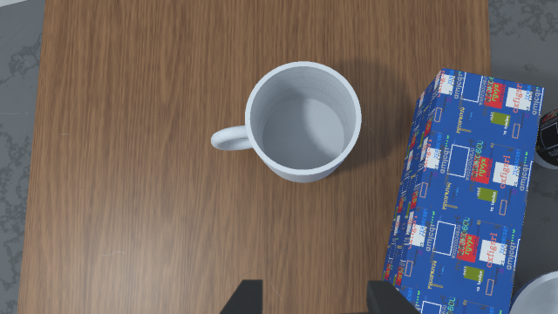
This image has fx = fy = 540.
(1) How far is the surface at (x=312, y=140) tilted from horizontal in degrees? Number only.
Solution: 0
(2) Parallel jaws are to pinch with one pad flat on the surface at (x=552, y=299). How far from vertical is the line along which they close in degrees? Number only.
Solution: 35
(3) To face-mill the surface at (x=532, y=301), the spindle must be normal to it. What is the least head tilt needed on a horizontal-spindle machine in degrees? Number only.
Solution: 50
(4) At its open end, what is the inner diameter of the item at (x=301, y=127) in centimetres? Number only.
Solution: 8.1
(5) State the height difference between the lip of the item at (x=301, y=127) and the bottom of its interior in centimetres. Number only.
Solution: 8.2
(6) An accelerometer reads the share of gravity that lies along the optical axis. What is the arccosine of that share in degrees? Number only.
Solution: 9
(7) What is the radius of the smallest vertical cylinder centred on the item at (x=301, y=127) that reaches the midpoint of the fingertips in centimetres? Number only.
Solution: 10.6
